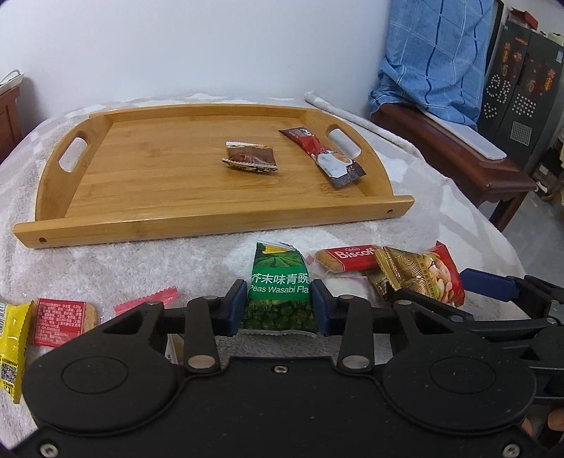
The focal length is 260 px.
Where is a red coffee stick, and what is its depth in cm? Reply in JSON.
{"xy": [324, 158], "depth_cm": 28.2}
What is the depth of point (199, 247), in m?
0.196
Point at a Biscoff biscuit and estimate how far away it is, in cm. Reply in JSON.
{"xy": [344, 257], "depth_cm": 19.6}
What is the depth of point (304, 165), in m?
0.295
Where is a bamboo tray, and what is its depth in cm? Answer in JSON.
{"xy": [123, 225], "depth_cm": 16.8}
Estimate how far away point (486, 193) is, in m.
0.397
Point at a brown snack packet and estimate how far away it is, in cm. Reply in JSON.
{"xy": [251, 160], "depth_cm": 25.3}
